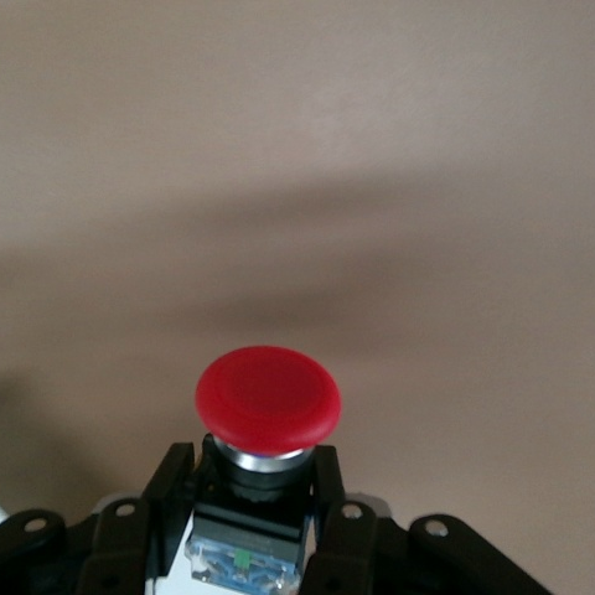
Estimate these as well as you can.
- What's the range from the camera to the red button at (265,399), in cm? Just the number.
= 13
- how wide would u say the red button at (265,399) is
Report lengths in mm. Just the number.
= 38
